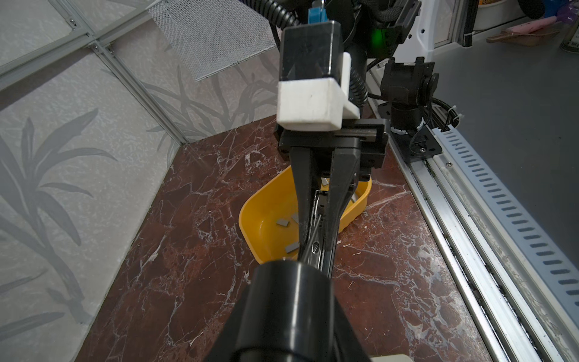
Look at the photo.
The spot at (173, 79) is at a depth of 71.0 cm.
Depth-wise, the spot at (142, 109) exceeds the spot at (254, 225) by 31.0 cm.
The camera's distance to the spot at (232, 281) comes out to 39.6 cm.
Relative to the spot at (236, 204), the spot at (155, 42) is further back by 11.3 cm.
